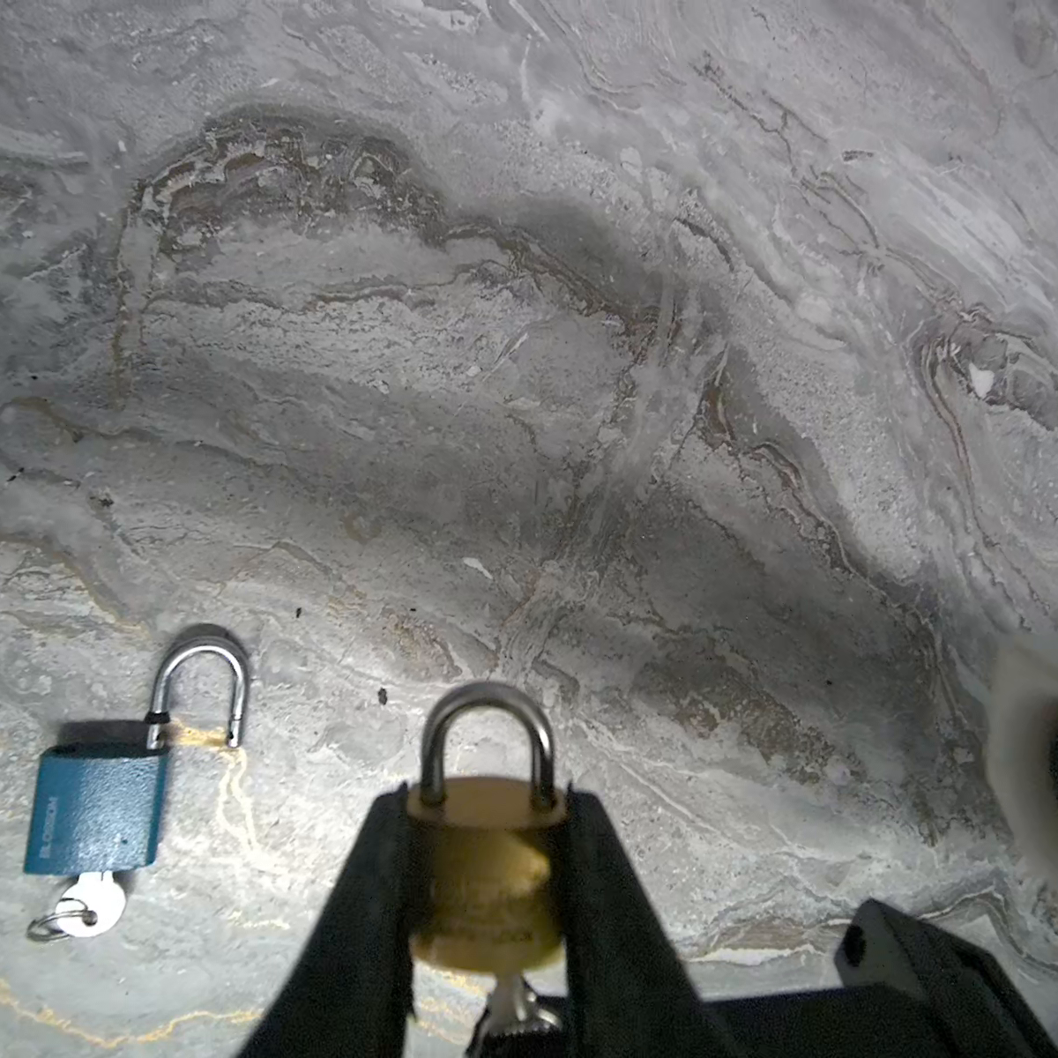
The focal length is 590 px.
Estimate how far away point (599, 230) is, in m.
0.279
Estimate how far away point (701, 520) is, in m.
0.287
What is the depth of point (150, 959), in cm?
20.7
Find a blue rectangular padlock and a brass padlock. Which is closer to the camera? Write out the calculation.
Blue rectangular padlock: pixel (97, 784), depth ≈ 19.3 cm
Brass padlock: pixel (485, 916), depth ≈ 7.0 cm
Depths: 7.0 < 19.3
Answer: brass padlock
